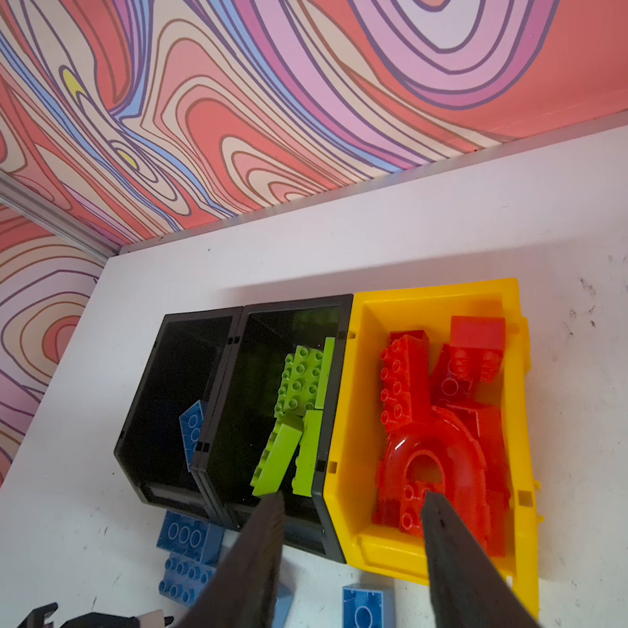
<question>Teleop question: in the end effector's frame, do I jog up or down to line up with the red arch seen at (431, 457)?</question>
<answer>Down</answer>
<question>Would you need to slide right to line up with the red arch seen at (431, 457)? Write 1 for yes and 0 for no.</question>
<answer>1</answer>
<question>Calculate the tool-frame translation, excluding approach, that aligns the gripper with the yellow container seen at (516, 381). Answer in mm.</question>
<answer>Right by 100mm and down by 38mm</answer>
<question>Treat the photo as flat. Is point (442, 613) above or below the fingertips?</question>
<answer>Below</answer>
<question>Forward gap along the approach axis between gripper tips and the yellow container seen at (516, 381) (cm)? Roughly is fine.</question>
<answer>10cm</answer>
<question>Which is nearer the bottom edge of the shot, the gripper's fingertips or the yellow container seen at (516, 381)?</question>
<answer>The gripper's fingertips</answer>
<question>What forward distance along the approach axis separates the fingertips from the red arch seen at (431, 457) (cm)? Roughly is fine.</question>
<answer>11cm</answer>
